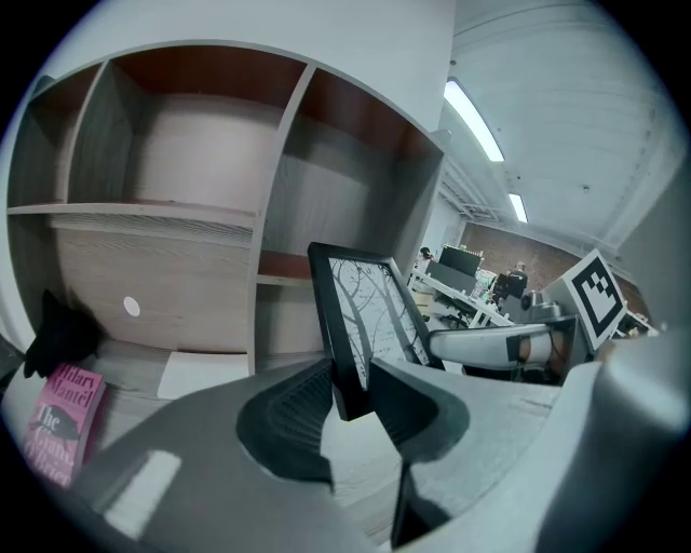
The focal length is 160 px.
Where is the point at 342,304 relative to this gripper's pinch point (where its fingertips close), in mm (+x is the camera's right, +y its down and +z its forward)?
(-12, -33, 19)

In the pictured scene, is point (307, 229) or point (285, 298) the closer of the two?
point (307, 229)

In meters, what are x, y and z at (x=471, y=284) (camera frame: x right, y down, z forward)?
(1.557, 0.080, 1.752)

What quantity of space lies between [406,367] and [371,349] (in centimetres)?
4.0

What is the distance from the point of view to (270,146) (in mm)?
220

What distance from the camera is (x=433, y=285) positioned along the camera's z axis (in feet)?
7.350

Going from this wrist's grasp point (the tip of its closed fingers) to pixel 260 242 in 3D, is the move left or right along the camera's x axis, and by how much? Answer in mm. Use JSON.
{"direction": "left", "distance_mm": 105}

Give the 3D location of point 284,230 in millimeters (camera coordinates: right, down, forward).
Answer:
(-119, -91, 291)

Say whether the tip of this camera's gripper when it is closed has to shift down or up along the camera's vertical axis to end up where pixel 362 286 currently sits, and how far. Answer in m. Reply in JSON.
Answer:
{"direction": "up", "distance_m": 0.046}

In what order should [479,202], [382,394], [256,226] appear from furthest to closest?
[479,202]
[256,226]
[382,394]

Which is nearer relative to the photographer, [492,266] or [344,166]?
[344,166]

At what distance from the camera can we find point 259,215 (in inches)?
6.18

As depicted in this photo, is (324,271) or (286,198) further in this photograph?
(286,198)

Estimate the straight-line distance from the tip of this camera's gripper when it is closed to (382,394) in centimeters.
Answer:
3.4

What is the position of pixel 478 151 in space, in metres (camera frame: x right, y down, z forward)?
(1.938, -1.869, 1.628)

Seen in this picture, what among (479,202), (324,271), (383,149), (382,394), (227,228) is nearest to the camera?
(382,394)

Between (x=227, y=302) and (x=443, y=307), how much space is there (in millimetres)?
4182

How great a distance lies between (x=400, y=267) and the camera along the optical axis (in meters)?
0.311

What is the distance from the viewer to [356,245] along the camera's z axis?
37.2cm

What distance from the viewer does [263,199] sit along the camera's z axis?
0.152 meters

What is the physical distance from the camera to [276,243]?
294mm

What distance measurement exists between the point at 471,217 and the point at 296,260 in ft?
18.272

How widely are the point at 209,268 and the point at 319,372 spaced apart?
0.306 m

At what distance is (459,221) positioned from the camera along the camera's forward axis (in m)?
4.237

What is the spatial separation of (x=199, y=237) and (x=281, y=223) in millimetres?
154

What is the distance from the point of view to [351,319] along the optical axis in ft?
0.410

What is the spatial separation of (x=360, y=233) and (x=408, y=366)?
1.047 ft
